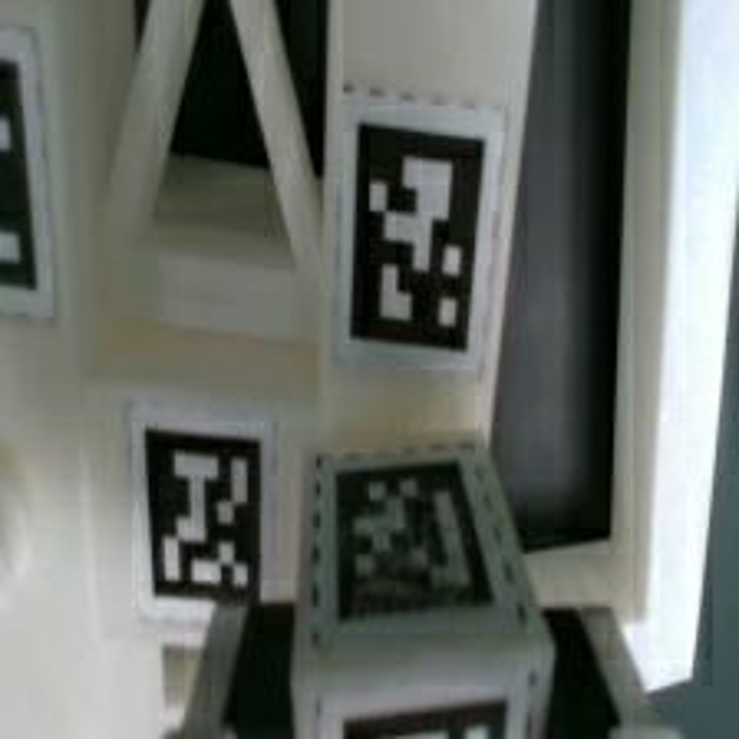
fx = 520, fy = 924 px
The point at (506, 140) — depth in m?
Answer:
0.089m
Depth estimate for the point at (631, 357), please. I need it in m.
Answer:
0.182m
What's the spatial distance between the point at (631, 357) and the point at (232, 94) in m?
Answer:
0.145m
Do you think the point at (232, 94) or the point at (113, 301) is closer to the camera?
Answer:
the point at (113, 301)
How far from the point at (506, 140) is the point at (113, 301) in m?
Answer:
0.079m
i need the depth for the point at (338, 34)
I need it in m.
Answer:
0.085m
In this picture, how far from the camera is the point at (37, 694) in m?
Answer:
0.115m
